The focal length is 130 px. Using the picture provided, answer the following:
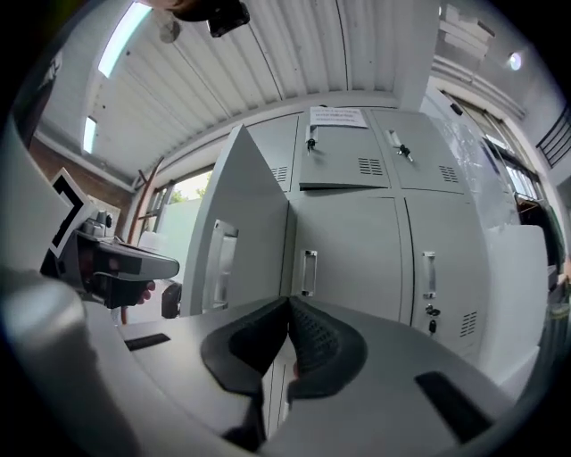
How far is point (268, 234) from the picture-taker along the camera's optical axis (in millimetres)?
268

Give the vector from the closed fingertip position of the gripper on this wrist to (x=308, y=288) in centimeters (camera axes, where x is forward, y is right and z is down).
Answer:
(19.7, 5.2, 8.5)

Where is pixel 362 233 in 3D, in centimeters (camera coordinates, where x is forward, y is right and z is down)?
(30.4, 17.8, 0.7)

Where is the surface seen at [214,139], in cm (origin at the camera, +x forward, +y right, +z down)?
(156.3, -105.6, -128.7)

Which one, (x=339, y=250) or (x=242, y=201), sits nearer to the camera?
(x=242, y=201)

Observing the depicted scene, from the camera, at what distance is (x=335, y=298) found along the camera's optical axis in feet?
0.919

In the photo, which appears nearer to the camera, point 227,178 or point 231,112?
point 227,178

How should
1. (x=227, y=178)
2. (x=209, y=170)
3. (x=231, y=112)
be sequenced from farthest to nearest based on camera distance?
(x=209, y=170), (x=231, y=112), (x=227, y=178)

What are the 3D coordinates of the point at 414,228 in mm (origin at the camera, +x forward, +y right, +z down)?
(265, 311, -4)

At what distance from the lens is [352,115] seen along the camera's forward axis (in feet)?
1.367

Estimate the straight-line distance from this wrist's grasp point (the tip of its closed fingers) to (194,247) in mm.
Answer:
93

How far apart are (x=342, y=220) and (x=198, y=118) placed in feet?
7.742

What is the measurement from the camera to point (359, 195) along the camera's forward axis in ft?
1.092

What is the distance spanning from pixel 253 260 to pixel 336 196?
0.271 m

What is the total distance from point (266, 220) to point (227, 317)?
200 millimetres

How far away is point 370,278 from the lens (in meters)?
0.270

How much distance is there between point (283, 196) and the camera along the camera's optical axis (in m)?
0.346

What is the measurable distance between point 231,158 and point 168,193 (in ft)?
11.062

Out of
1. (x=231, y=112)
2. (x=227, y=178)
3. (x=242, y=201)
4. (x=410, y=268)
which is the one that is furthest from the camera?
(x=231, y=112)

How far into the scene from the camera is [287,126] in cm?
50.8

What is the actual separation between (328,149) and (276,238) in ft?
1.056

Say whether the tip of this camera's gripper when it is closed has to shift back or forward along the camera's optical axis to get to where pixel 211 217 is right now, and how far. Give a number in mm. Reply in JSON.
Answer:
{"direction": "forward", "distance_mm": 22}

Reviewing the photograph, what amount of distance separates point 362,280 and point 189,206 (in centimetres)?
240.9

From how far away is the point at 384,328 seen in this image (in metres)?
0.050

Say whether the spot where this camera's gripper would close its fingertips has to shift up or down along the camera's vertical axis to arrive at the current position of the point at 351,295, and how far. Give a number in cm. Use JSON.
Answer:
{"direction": "down", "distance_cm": 9.4}

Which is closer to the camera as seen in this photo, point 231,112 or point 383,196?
point 383,196

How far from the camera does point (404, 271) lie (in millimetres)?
249
